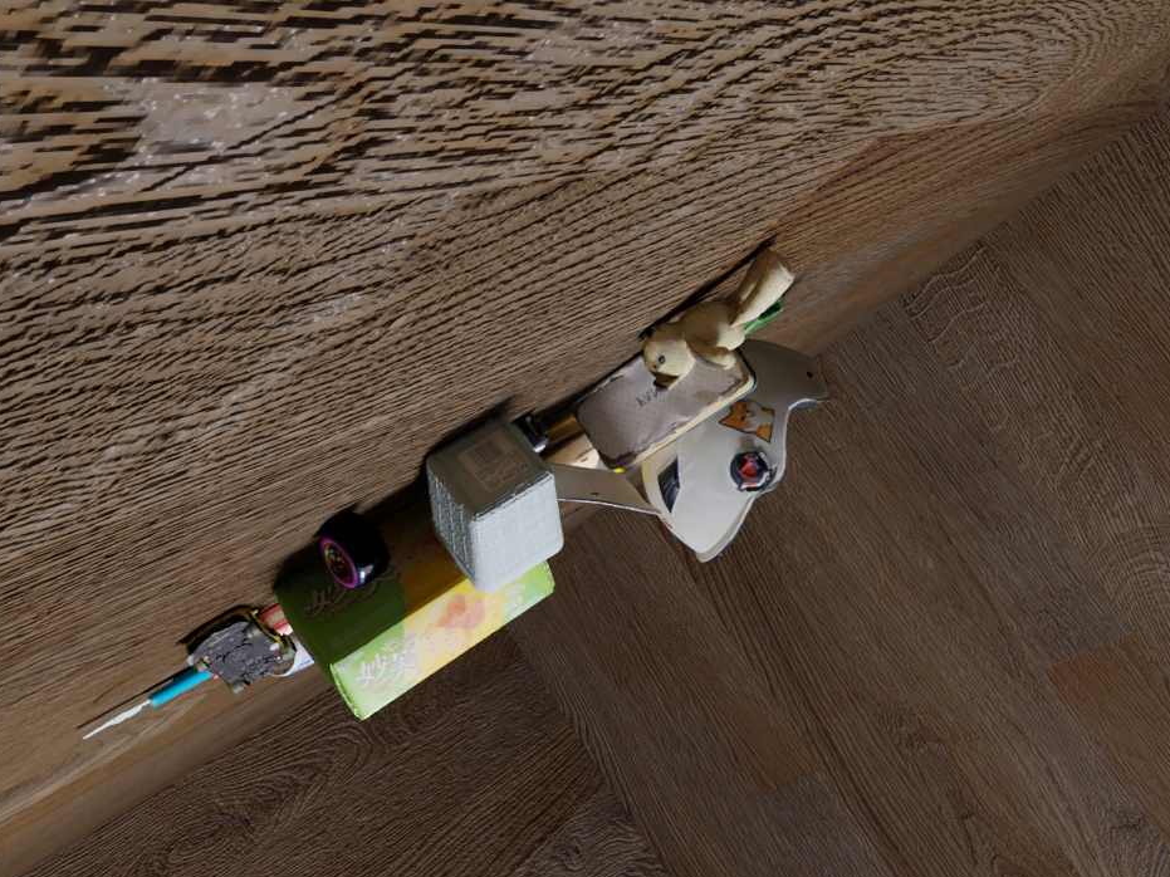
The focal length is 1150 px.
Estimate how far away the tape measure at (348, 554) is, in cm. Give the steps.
Edge pixels: (334, 516), (371, 581)
Physical size ≈ 6.1 cm
Size in pixels = √((371 - 334)² + (581 - 516)²) = 75 px
Depth = focal length · physical size / size in pixels = 1150 · 6.1 / 75 = 93.5 cm
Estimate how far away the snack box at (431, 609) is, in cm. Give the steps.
Edge pixels: (342, 700), (546, 563)
Physical size ≈ 22.2 cm
Size in pixels = √((546 - 342)² + (700 - 563)²) = 246 px
Depth = focal length · physical size / size in pixels = 1150 · 22.2 / 246 = 103.8 cm
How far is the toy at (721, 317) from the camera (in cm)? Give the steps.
Edge pixels: (653, 375), (794, 275)
Physical size ≈ 15.2 cm
Size in pixels = √((794 - 653)² + (375 - 275)²) = 173 px
Depth = focal length · physical size / size in pixels = 1150 · 15.2 / 173 = 101.0 cm
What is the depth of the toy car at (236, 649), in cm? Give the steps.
Edge pixels: (214, 619), (283, 674)
Physical size ≈ 8.2 cm
Size in pixels = √((283 - 214)² + (674 - 619)²) = 88 px
Depth = focal length · physical size / size in pixels = 1150 · 8.2 / 88 = 107.2 cm
